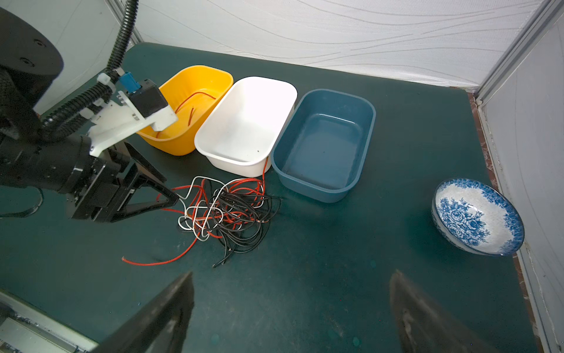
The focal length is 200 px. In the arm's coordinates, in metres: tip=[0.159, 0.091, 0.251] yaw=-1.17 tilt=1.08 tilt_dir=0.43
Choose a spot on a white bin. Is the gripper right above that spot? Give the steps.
White bin: at (238, 134)
Where the gripper would land: (297, 306)
Error right in the image ≈ -0.138 m
Error up in the image ≈ 0.331 m
Image right, in the arm's axes = (cos(yaw), sin(yaw)) = (cos(-1.17), sin(-1.17)) = (0.390, -0.921)
Image up, in the arm's axes = (-sin(yaw), cos(yaw)) = (0.921, 0.390)
Move = error right × image right + error up × image up = -0.138 × (0.390, -0.921) + 0.331 × (0.921, 0.390) = (0.251, 0.256) m
Target = tip + move = (0.159, 0.091) + (0.251, 0.256) = (0.410, 0.347) m
Distance to move = √(0.251² + 0.256²) = 0.359 m
Lined up (within 0.02 m)? 0.359 ≥ 0.02, so no
